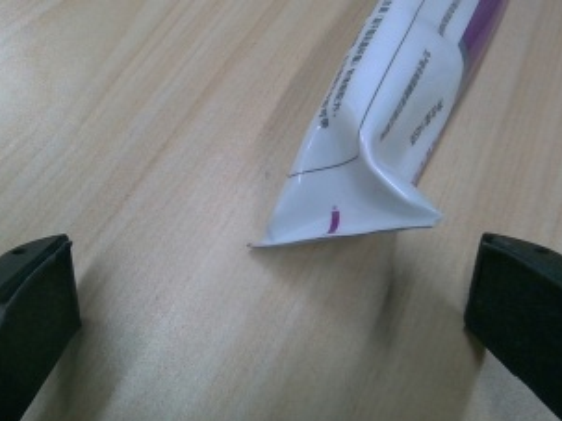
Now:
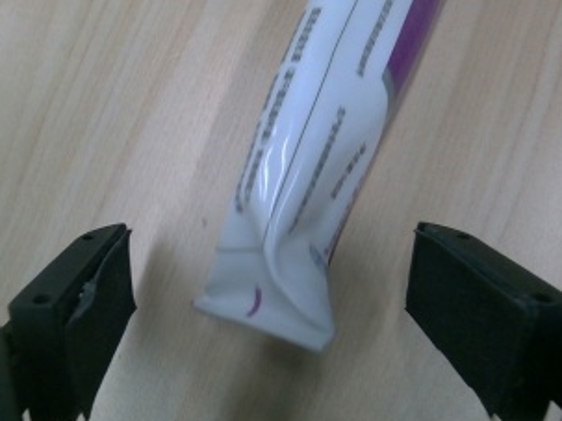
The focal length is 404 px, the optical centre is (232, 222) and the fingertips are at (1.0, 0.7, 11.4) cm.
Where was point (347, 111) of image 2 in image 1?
[431, 56]
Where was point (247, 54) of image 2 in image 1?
[318, 48]
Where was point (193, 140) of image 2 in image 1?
[263, 105]
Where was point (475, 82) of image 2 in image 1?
[533, 91]
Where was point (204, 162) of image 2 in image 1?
[273, 123]
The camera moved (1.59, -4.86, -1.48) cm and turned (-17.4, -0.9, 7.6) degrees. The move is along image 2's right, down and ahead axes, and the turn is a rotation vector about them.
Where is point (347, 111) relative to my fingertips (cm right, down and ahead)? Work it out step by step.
Match in image 1: (431, 56)
Lens distortion: small
Corrected for the turn = (431, 56) rotated by (17.4, 0.9, -7.6) degrees = (445, -150)
Parallax in y = -150 - 111 = -261 px
Pixels from centre = -150 - 222 = -372 px
Depth = (focal length * move down - pixels from centre * move ahead) / parallax = (404 * (-4.86) - (-372) * (-1.48)) / (-261) = (-1963.44 - 550.56) / (-261) = -2514 / (-261) = 9.6 cm
Right of the camera = (x - centre x) * depth / focal length = (347 - 232) * 9.6 / 404 = 2.7 cm
Down from the camera = (y - centre y) * depth / focal length = (111 - 222) * 9.6 / 404 = -2.6 cm
From the fingertips = (right, down, depth) - fingertips = (2.7, -2.6, 9.6) - (1.0, 0.7, 11.4) = (1.7, -3.3, -1.8) cm
Between the fingers? no
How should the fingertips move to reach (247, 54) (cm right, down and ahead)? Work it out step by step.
Match in image 1: (318, 48)
Lens distortion: small
Corrected for the turn = (318, 48) rotated by (17.4, 0.9, -7.6) degrees = (306, -140)
Parallax in y = -140 - 54 = -194 px
Pixels from centre = -140 - 222 = -362 px
Depth = (focal length * move down - pixels from centre * move ahead) / parallax = (404 * (-4.86) - (-362) * (-1.48)) / (-194) = (-1963.44 - 535.76) / (-194) = -2499.2 / (-194) = 12.9 cm
Right of the camera = (x - centre x) * depth / focal length = (247 - 232) * 12.9 / 404 = 0.5 cm
Down from the camera = (y - centre y) * depth / focal length = (54 - 222) * 12.9 / 404 = -5.4 cm
From the fingertips = (right, down, depth) - fingertips = (0.5, -5.4, 12.9) - (1.0, 0.7, 11.4) = (-0.5, -6.1, 1.5) cm
Between the fingers? no
